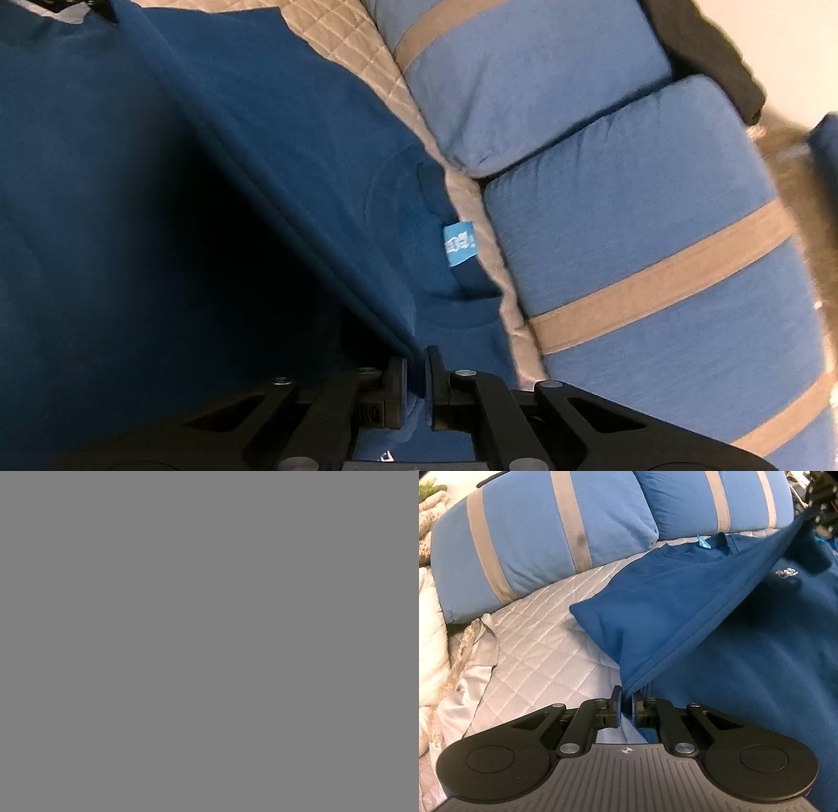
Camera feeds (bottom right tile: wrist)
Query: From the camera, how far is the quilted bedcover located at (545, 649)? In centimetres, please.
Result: 28.2 centimetres
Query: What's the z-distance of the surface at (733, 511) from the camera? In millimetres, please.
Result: 378 millimetres
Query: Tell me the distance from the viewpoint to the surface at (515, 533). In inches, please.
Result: 12.3 inches
